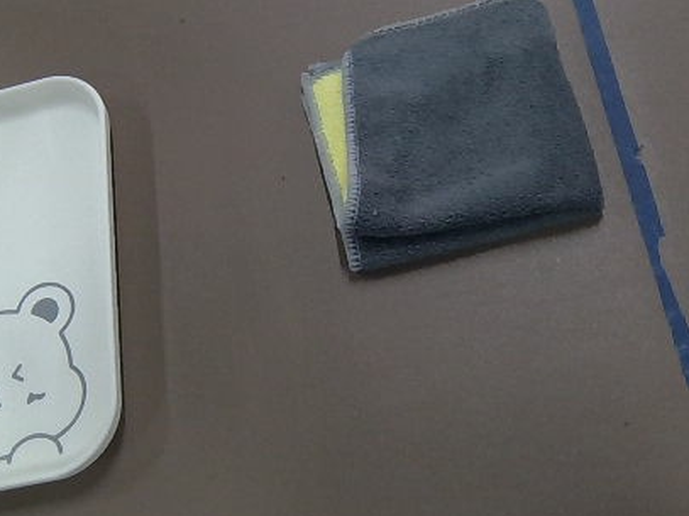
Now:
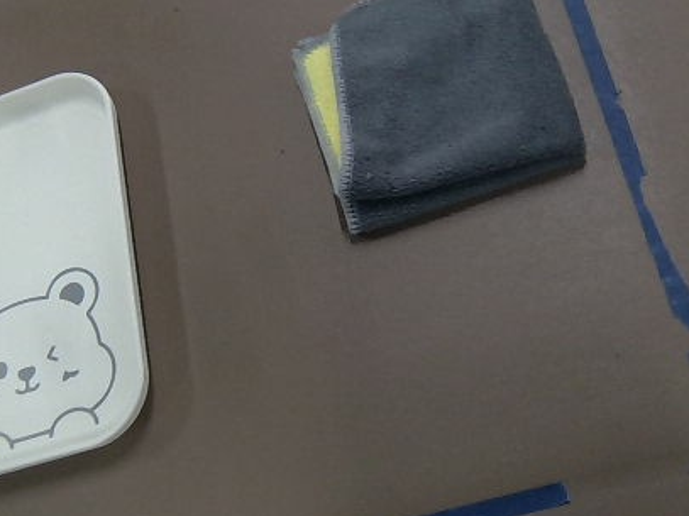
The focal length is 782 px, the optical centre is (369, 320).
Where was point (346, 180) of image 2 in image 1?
[350, 214]
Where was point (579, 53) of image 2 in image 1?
[602, 103]
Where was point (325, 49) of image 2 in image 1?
[337, 76]
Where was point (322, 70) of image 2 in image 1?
[332, 97]
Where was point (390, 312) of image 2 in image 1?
[387, 357]
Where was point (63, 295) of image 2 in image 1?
[35, 310]
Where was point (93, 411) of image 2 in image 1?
[58, 439]
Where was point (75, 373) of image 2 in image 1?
[41, 395]
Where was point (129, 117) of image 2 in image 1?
[123, 128]
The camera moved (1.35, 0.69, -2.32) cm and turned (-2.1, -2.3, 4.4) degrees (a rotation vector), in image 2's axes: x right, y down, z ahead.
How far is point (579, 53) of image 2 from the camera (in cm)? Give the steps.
Same point in image 1: (602, 103)
Lens distortion: small
With the camera's turn undone = (602, 103) rotated by (2.1, 2.3, -4.4) degrees = (620, 50)
Disparity in x = 620 − 579 = 41 px
Pixels from centre = 620 − 369 = 251 px
Depth = (focal length × move right − pixels from centre × move ahead) / disparity = (782 × 1.35 − 251 × (-2.32)) / 41 = (1055.7 − (-582.32)) / 41 = 1638.02 / 41 = 40.0 cm
